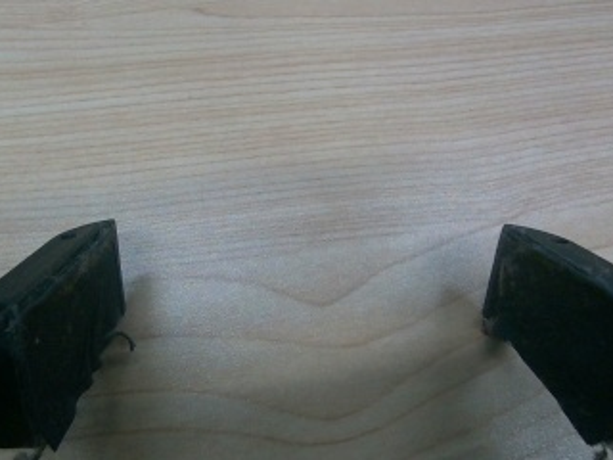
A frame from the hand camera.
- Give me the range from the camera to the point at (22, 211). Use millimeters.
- 108 millimeters
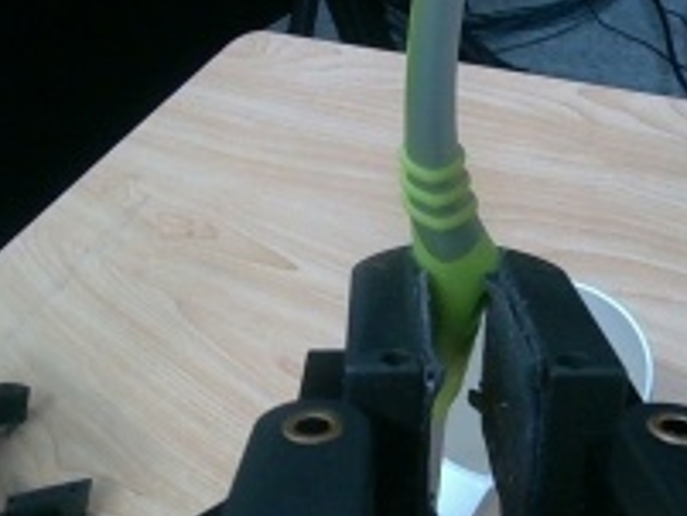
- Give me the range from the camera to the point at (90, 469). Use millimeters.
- 385 millimeters
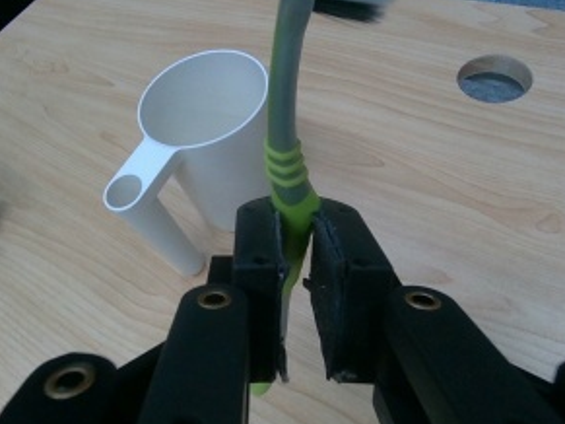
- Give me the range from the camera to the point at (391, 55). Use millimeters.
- 358 millimeters
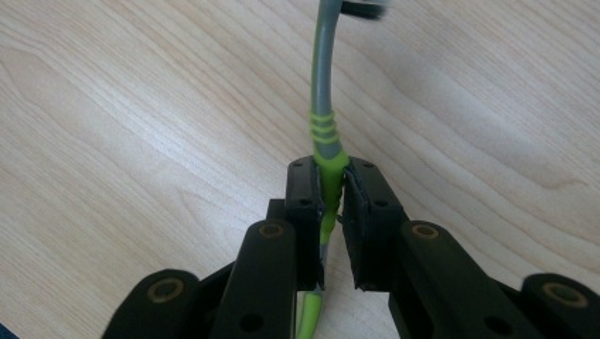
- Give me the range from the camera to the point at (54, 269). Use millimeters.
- 171 millimeters
